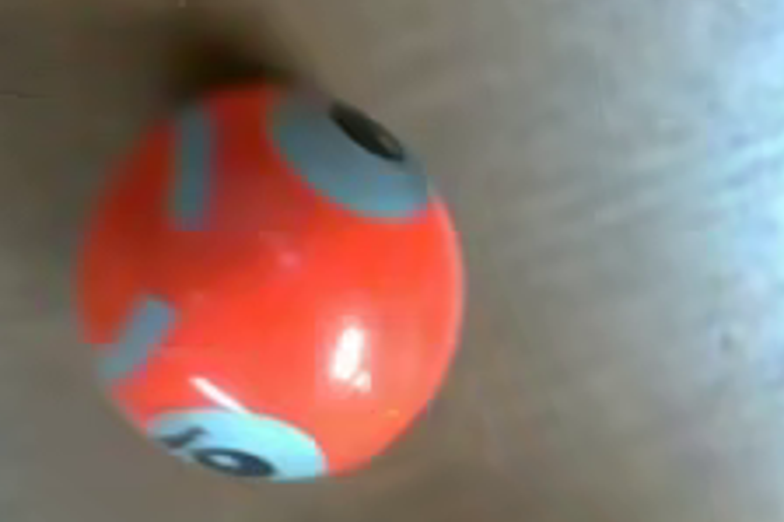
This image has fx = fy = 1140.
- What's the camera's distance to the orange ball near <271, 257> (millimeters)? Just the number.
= 148
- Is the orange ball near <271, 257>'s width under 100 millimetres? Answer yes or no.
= yes
